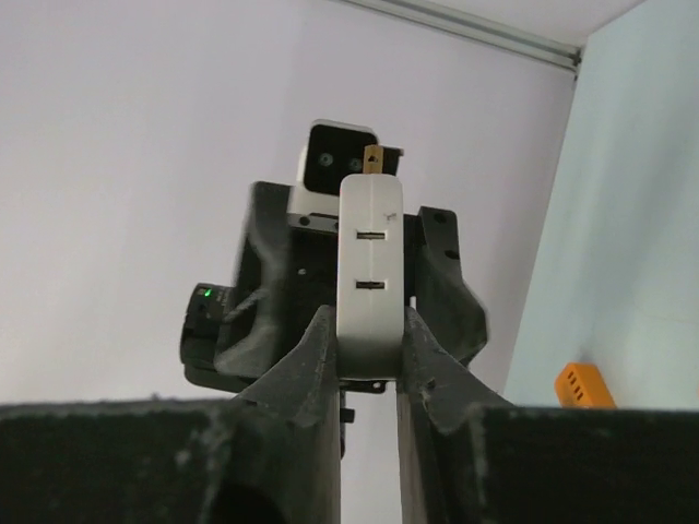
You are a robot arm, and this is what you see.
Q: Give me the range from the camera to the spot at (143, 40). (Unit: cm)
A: Maybe 73 centimetres.
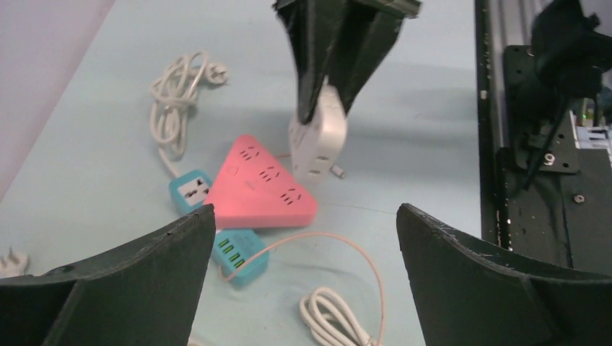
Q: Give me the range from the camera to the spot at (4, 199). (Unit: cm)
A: Maybe 49 centimetres.
